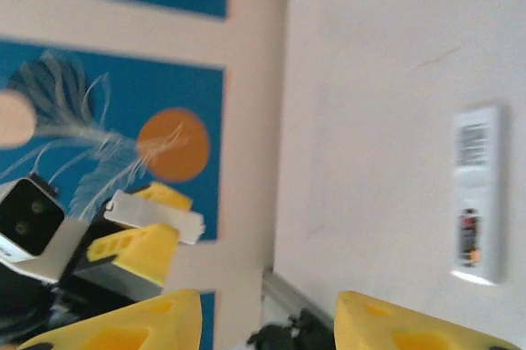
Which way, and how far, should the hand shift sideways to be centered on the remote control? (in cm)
Roughly 21.6cm to the right for the remote control.
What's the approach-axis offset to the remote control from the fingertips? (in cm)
24.7cm from the fingertips.
